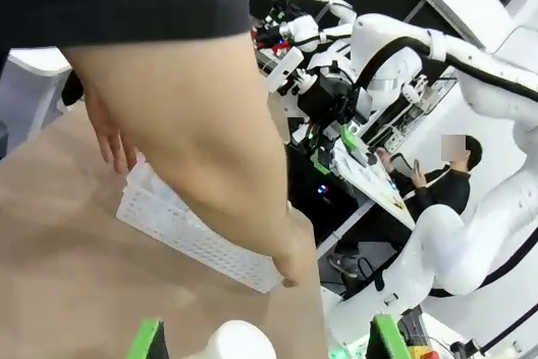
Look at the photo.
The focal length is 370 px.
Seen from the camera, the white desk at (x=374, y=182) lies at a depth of 2036 millimeters.
